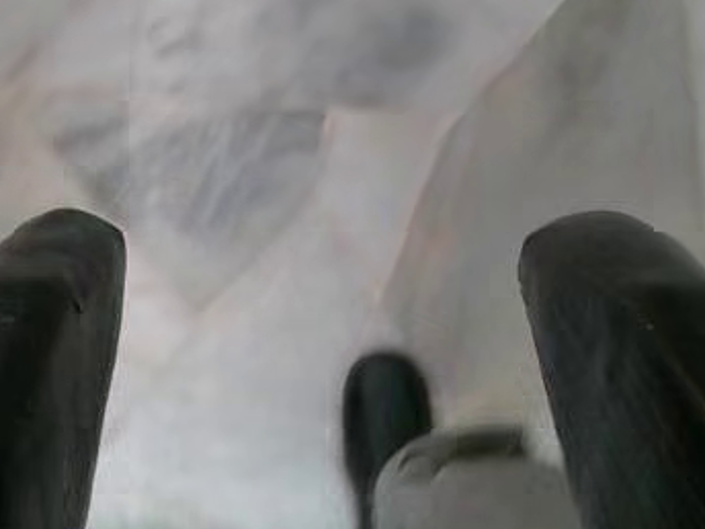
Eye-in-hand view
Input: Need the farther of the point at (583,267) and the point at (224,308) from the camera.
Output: the point at (224,308)
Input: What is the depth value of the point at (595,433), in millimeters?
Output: 86 mm
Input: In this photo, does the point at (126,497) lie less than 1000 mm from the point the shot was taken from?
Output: yes
